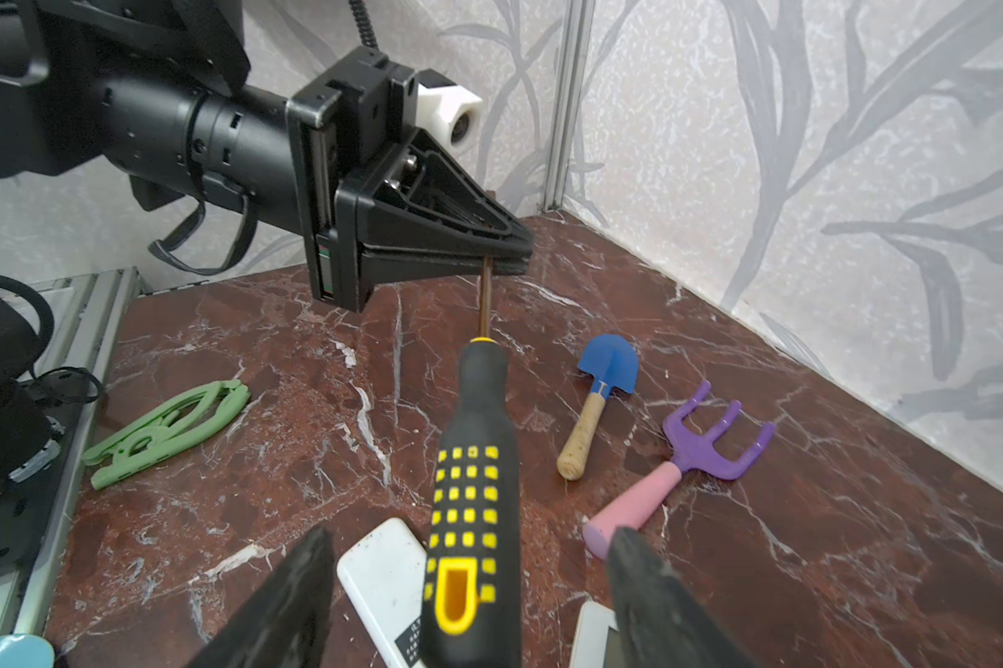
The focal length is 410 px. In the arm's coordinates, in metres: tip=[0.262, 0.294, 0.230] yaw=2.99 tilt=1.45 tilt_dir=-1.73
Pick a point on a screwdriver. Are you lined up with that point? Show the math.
Screwdriver: pixel (470, 613)
Going straight down, the gripper lands at: (460, 546)
Gap right in the image ≈ 0.002 m
Gap up in the image ≈ -0.017 m
Image right, in the arm's axes = (cos(yaw), sin(yaw)) = (cos(2.99), sin(2.99)) = (-0.989, 0.151)
Image up, in the arm's axes = (-sin(yaw), cos(yaw)) = (-0.151, -0.989)
Move = gap right · image right + gap up · image up = 0.002 · (-0.989, 0.151) + (-0.017) · (-0.151, -0.989) = (0.001, 0.017) m
New position = tip + move = (0.262, 0.294) + (0.001, 0.017) = (0.263, 0.311) m
Length of the move = √(0.001² + 0.017²) = 0.017 m
Lined up (within 0.02 m)? 0.017 < 0.02, so yes
